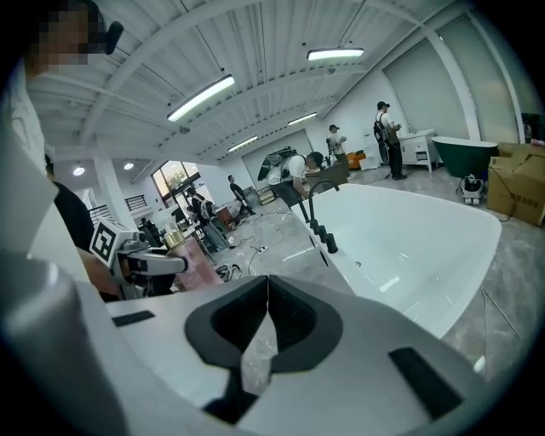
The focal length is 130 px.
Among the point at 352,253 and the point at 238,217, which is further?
the point at 238,217

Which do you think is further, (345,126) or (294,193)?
(345,126)

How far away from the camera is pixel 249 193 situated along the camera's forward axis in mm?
4882

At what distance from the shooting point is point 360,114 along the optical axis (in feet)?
9.854

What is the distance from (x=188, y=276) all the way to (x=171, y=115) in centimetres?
245.1

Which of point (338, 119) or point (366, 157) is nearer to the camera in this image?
point (366, 157)

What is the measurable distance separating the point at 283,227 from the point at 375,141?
3806 mm

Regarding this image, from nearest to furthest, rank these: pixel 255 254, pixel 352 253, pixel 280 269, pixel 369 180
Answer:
1. pixel 352 253
2. pixel 280 269
3. pixel 255 254
4. pixel 369 180

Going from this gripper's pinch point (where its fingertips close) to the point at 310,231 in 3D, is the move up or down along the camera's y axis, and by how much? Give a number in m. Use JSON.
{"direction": "down", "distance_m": 0.055}

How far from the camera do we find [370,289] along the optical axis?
0.306 meters

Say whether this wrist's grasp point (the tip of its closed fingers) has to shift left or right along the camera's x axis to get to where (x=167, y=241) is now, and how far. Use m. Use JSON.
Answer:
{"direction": "left", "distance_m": 0.179}

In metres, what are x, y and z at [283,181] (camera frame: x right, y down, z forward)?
(0.179, -0.486, 1.859)

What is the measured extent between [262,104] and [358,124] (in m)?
3.181

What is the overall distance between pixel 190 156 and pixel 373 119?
5.831 m

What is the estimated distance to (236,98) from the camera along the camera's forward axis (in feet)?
7.088

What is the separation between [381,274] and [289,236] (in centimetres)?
144.7

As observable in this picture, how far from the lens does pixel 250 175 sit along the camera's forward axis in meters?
4.828

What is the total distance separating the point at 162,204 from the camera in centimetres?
436.7

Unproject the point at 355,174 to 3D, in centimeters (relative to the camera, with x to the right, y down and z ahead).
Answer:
(272.5, -132.4, 366.8)

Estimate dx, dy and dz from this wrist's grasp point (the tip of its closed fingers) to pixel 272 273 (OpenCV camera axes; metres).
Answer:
(0.019, 0.626, 1.295)

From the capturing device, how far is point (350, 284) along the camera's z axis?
14.24 inches

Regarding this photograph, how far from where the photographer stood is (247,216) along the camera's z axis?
4.481 metres

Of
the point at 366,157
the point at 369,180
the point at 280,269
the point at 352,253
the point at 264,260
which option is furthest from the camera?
the point at 366,157

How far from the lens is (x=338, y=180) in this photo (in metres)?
1.977

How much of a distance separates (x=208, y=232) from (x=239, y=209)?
6.650 feet

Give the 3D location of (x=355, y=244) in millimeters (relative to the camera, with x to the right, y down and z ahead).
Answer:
(796, 287, 1085)

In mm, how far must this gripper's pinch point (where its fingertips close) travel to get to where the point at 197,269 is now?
171
